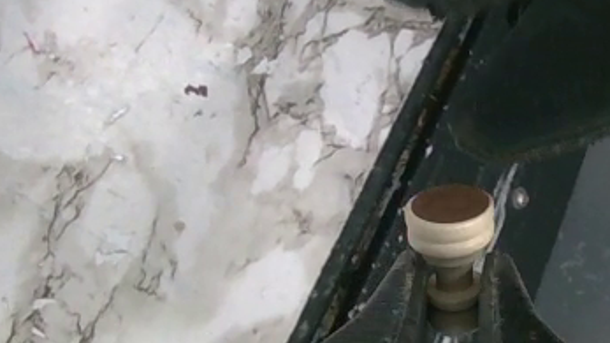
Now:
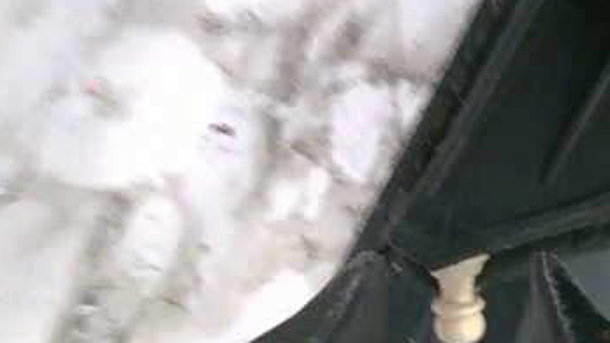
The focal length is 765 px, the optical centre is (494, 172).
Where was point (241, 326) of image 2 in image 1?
[226, 313]
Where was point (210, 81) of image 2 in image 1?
[179, 34]
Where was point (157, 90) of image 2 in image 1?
[116, 45]
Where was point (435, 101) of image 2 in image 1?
[437, 51]
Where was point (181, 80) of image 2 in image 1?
[145, 32]
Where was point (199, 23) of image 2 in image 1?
out of view
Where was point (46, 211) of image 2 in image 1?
out of view
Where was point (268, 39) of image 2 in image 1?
out of view
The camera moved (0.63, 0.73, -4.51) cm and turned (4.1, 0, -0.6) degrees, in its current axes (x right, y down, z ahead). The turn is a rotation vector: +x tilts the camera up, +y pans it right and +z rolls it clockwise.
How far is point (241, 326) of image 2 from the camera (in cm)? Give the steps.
Match in image 1: (226, 313)
Lens distortion: small
Without the rotation = (226, 313) rotated by (-4.1, 0, 0.6) degrees = (220, 368)
Parallax in y = 368 - 326 = 42 px
Pixels from centre = 368 - 172 = 196 px
Depth = (focal length × move down - pixels from centre × move ahead) / parallax = (765 × 0.73 - 196 × (-4.51)) / 42 = (558.45 - (-883.96)) / 42 = 1442.41 / 42 = 34.3 cm
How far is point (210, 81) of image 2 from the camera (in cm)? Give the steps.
Match in image 1: (179, 34)
Lens distortion: small
Without the rotation = (179, 34) rotated by (-4.1, 0, 0.6) degrees = (183, 87)
Parallax in x = 183 - 210 = -27 px
Pixels from centre = 183 - 494 = -311 px
Depth = (focal length × move right - pixels from centre × move ahead) / parallax = (765 × 0.63 - (-311) × (-4.51)) / (-27) = (481.95 - 1402.61) / (-27) = -920.66 / (-27) = 34.1 cm
